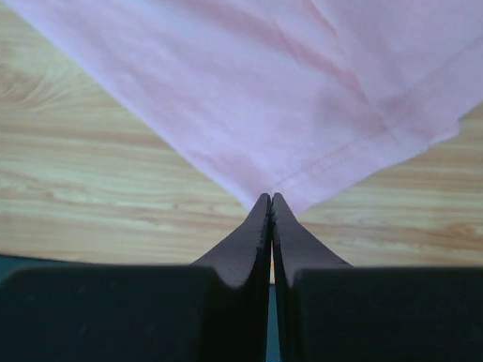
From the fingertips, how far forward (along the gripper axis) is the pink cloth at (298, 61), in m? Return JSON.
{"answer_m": 0.067}
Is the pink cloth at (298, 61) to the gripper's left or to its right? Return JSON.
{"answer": "right"}
